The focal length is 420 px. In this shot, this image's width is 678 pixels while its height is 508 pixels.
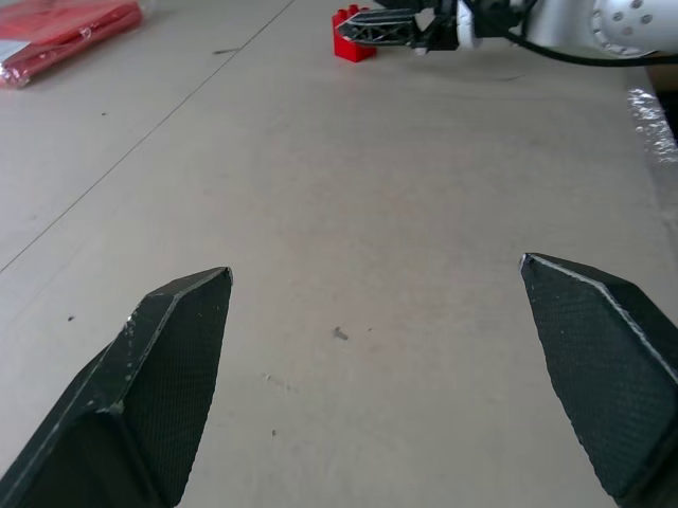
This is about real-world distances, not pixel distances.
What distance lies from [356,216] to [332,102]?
5.77 inches

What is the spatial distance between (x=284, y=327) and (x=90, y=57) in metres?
0.449

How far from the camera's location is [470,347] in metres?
0.185

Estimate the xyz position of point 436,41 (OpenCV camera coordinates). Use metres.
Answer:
(0.083, -0.181, 0.351)

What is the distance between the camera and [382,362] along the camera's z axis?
18.4 centimetres

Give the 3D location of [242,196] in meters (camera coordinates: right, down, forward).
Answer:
(-0.063, -0.039, 0.272)

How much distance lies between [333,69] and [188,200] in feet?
0.677

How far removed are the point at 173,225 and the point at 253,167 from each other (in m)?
0.070

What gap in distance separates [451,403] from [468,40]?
0.289 meters

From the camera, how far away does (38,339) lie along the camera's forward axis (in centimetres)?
20.9

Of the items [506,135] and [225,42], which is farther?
[225,42]

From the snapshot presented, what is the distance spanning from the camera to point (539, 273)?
0.094 m

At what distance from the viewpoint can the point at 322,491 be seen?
15.1 cm

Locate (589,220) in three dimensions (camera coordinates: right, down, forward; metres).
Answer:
(0.140, -0.020, 0.232)

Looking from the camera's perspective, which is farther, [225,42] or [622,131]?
[225,42]

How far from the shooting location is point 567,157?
274 mm

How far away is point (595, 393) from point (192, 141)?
0.320 meters

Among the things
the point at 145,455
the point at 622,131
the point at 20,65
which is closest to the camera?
the point at 145,455

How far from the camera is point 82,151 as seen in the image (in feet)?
1.081

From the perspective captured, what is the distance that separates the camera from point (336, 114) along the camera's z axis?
33.6 centimetres

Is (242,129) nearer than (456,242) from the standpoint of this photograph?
No

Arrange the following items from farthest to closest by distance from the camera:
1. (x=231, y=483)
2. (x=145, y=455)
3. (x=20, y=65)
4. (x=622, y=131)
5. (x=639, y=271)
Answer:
(x=20, y=65) → (x=622, y=131) → (x=639, y=271) → (x=231, y=483) → (x=145, y=455)

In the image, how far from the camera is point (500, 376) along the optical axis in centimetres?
17.5
